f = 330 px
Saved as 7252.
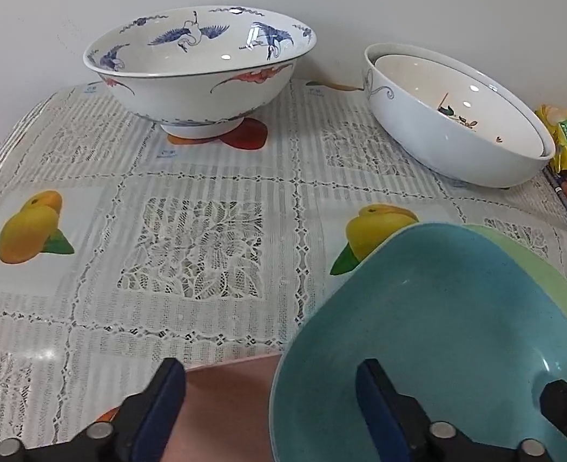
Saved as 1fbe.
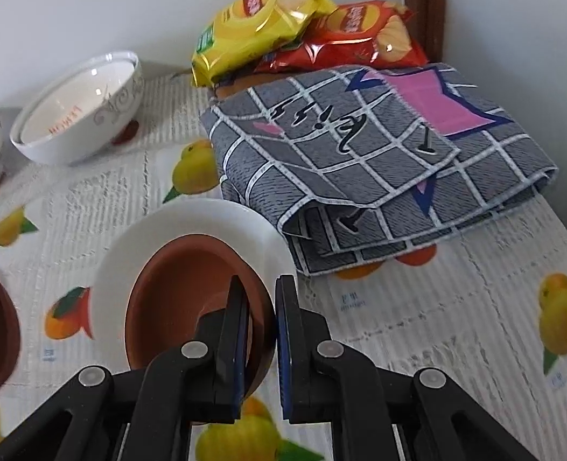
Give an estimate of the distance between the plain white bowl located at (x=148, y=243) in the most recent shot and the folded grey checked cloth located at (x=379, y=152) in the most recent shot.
About 18.4 cm

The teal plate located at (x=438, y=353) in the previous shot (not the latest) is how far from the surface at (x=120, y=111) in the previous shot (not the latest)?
About 32.2 cm

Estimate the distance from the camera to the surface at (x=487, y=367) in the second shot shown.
About 17.4 cm

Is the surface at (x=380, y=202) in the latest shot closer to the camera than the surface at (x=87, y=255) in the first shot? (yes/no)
No

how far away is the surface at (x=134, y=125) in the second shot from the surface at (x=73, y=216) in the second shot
About 14.5 cm

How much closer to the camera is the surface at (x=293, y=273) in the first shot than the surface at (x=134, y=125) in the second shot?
18.6 cm

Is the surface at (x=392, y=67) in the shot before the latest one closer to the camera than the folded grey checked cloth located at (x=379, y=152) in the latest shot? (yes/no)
No

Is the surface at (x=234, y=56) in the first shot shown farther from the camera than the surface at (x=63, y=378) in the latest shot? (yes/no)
Yes

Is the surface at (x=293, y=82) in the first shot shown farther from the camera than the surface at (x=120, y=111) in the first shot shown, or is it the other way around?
The surface at (x=293, y=82) in the first shot shown

